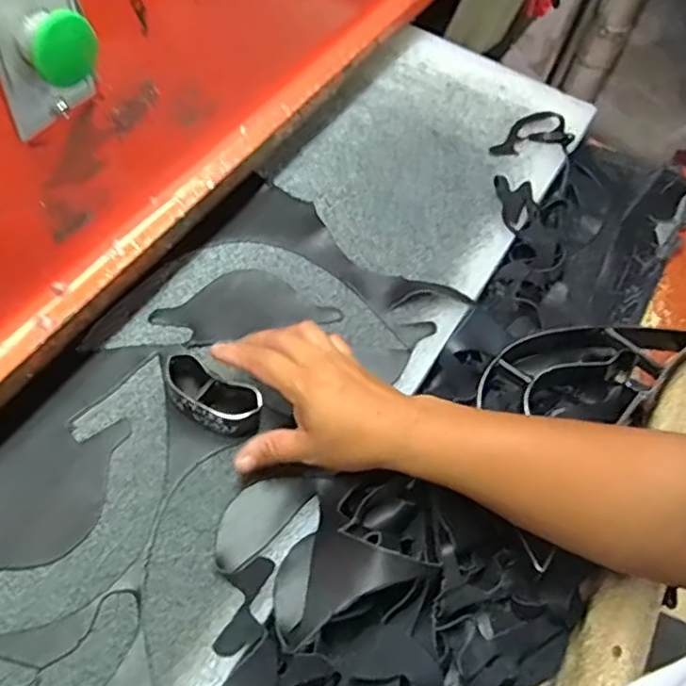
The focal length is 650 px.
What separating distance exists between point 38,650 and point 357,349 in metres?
0.32

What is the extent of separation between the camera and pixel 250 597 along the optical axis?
43.0cm

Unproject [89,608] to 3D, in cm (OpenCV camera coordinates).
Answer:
(-16.4, 17.1, 42.0)

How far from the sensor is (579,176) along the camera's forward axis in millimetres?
762

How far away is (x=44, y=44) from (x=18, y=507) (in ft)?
0.99

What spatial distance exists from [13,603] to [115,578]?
0.06 m

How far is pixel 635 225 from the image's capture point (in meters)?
0.72

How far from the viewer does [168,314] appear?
22.01 inches

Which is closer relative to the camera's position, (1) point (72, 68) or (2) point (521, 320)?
(1) point (72, 68)

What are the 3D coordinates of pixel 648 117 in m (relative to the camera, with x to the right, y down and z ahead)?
(1.029, -0.760, 2.190)

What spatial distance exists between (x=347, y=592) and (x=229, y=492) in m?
0.11

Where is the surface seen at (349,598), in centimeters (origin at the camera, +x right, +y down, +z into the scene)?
(0.4, 16.8, 42.7)

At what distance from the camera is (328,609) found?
0.43 metres

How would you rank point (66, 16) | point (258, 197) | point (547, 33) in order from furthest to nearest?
point (547, 33) > point (258, 197) > point (66, 16)

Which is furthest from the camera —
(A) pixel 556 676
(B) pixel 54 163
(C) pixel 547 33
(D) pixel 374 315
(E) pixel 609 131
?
(E) pixel 609 131

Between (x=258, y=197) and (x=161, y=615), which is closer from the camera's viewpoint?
(x=161, y=615)

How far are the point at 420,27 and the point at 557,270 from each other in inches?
15.36

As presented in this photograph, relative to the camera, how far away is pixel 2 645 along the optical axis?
404mm

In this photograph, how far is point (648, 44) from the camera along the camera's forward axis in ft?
6.31

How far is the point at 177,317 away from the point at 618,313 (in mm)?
423

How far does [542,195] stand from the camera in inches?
27.76

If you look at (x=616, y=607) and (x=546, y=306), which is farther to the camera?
(x=546, y=306)

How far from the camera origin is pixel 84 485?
46.8 cm
